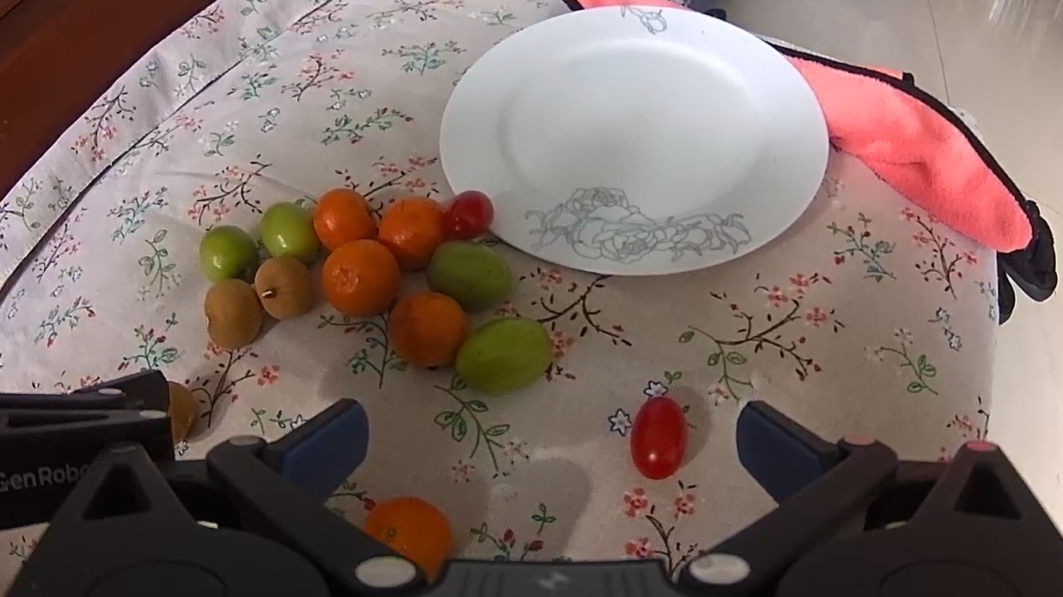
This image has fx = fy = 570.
the cherry tomato physical width:
0.02 m
depth at the single orange:
0.17 m
farther object (the white plate | the cherry tomato):
The white plate
the pink cloth depth:
0.26 m
range the single orange at pixel (408, 532) to the white plate at pixel (635, 140):
0.22 m
direct distance the pink cloth at pixel (924, 140)–the cherry tomato at pixel (468, 215):
0.25 m
